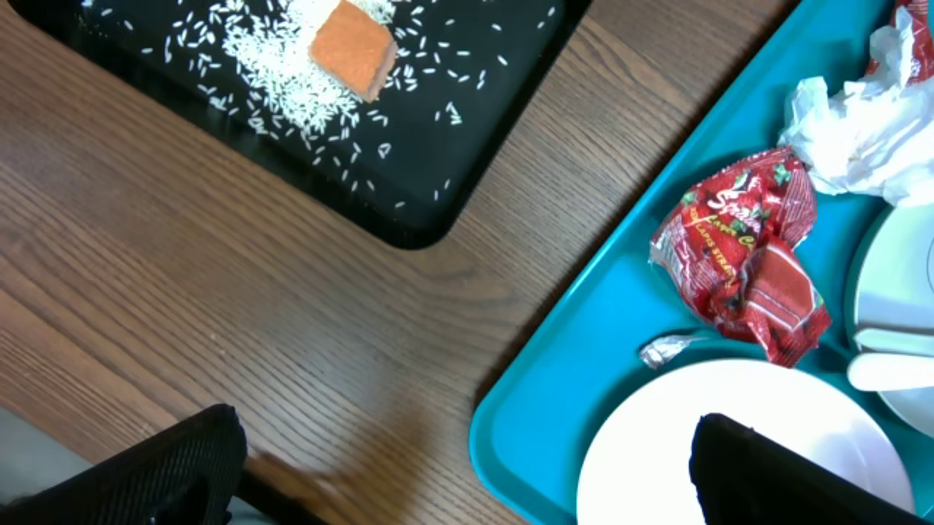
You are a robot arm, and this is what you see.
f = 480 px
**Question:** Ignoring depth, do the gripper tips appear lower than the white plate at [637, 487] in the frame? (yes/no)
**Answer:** No.

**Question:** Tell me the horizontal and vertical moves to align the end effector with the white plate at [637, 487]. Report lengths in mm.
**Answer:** 109 millimetres right and 192 millimetres down to line up with the white plate at [637, 487].

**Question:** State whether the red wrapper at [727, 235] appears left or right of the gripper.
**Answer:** From what I can see, right.

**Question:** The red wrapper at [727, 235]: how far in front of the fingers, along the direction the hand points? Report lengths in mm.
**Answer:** 180 millimetres or so.

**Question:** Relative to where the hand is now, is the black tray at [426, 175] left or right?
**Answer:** Left!

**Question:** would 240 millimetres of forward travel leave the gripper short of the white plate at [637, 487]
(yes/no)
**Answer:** No.

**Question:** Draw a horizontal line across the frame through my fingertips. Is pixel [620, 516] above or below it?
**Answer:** Pixel [620, 516] appears below the fingertips in the frame.

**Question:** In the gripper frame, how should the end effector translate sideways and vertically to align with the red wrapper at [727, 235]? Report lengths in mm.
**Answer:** The sideways and vertical offset from the gripper's axis to the red wrapper at [727, 235] is 149 millimetres right and 32 millimetres down.

